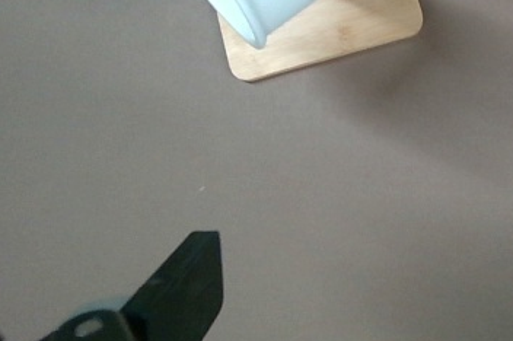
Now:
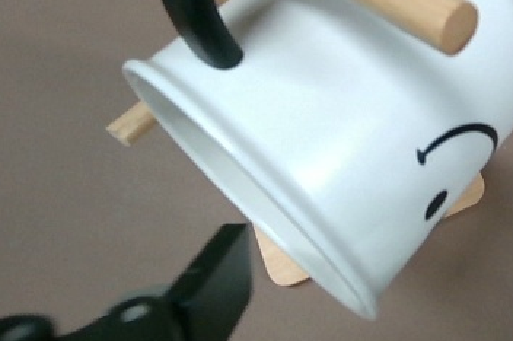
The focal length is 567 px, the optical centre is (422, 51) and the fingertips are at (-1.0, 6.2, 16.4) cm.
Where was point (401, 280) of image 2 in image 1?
[340, 85]
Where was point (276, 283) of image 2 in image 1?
[237, 78]
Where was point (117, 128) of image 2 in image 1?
out of view
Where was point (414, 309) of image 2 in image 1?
[350, 113]
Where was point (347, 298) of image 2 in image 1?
[245, 28]
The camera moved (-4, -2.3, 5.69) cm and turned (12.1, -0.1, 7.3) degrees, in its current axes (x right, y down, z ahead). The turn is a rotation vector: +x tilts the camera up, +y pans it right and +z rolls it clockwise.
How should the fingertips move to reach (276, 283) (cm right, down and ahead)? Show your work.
Same point in image 1: (237, 78)
Lens distortion: small
Corrected for the turn = (237, 78) rotated by (-12.1, 0.1, -7.3) degrees = (244, 225)
Parallax in y = 225 - 283 = -58 px
Pixels from centre = 225 - 51 = 174 px
Depth = (focal length * move down - pixels from centre * move ahead) / parallax = (567 * (-2.3) - 174 * 5.69) / (-58) = (-1304.1 - 990.06) / (-58) = -2294.16 / (-58) = 39.6 cm
Right of the camera ~ -10.3 cm
Down from the camera ~ 16.3 cm
From the fingertips = (right, down, depth) - fingertips = (-10.3, 16.3, 39.6) - (-1.0, 6.2, 16.4) = (-9.3, 10.1, 23.2) cm
Between the fingers? no
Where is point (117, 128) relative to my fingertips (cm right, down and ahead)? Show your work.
Same point in image 1: out of view, so can't triangulate
Estimated depth ~ 18.6 cm
Right of the camera = (x - centre x) * depth / focal length = (117 - 422) * 18.6 / 567 = -10.0 cm
Down from the camera = (y - centre y) * depth / focal length = (128 - 51) * 18.6 / 567 = 2.5 cm
From the fingertips = (right, down, depth) - fingertips = (-10.0, 2.5, 18.6) - (-1.0, 6.2, 16.4) = (-9.0, -3.7, 2.2) cm
Between the fingers? no
